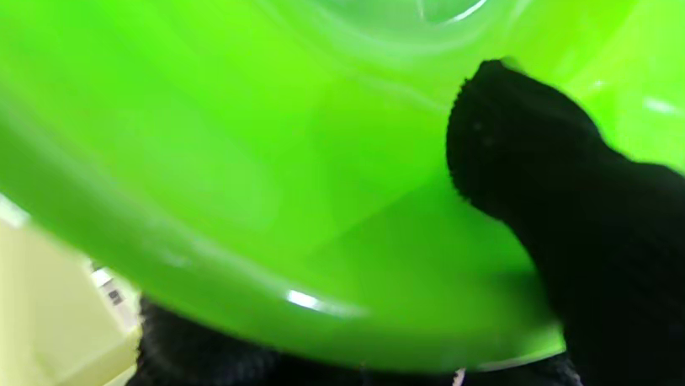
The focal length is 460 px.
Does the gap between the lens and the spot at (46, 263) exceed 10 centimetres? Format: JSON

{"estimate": true}

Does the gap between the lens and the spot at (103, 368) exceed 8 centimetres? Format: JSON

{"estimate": true}

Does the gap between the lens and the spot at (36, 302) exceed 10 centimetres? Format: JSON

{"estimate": true}

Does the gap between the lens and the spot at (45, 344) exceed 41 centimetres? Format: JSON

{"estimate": false}

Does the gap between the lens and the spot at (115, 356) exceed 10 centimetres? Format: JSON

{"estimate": true}

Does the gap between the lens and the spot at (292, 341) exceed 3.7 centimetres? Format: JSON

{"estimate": true}

